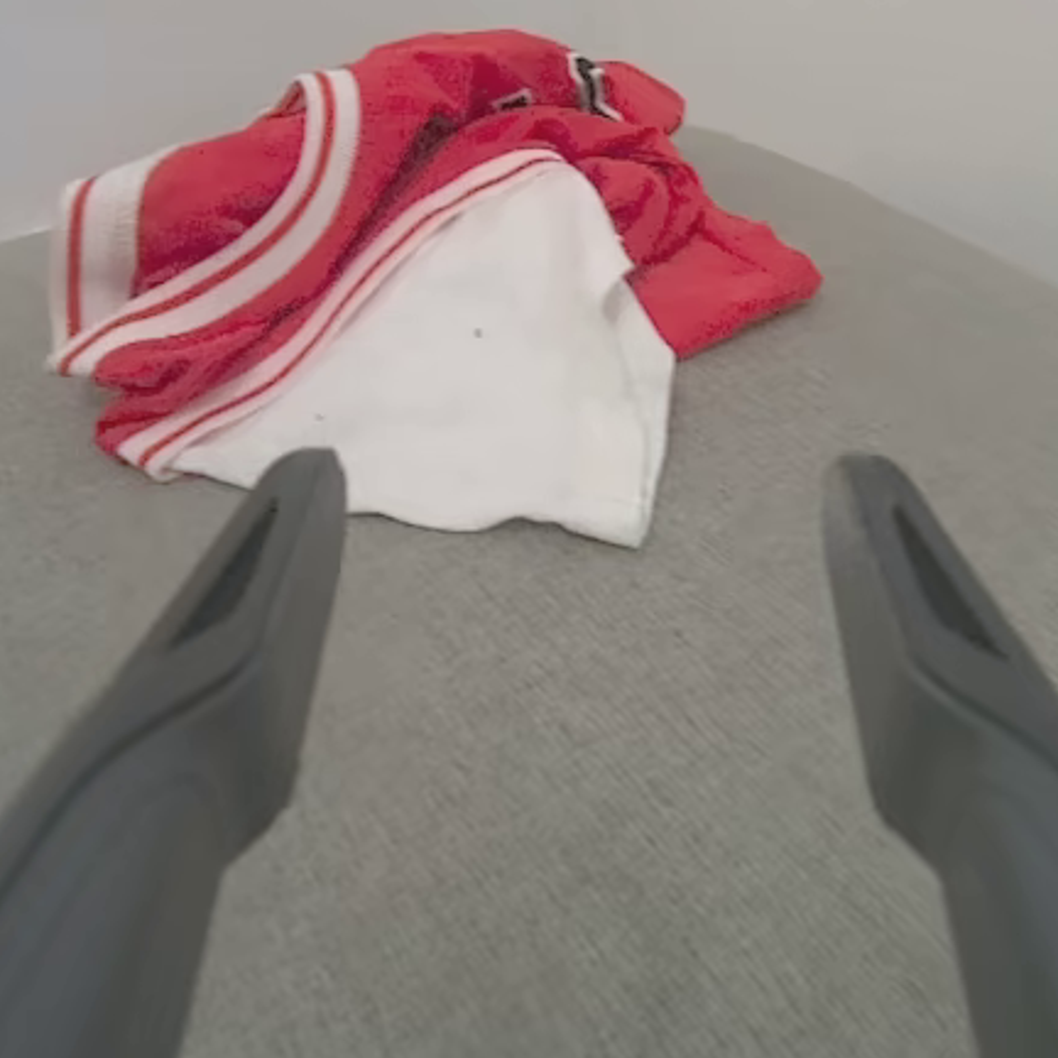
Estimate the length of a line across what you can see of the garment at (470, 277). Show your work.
Actual size ≈ 20.1 cm
Endpoints: (63, 204), (742, 327)
Size in the image = √((742 − 63)² + (327 − 204)²) = 690 px
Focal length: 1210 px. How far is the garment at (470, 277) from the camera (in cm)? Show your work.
Distance from the camera = focal length × actual size ÷ size in the image = 1210 × 20.1 ÷ 690 = 35.2 cm
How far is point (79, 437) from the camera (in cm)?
35.5
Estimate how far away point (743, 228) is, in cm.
41.5
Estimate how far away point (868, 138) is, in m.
0.72
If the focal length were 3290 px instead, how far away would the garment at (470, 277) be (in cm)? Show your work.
Distance from the camera = focal length × actual size ÷ size in the image = 3290 × 20.1 ÷ 690 = 95.8 cm
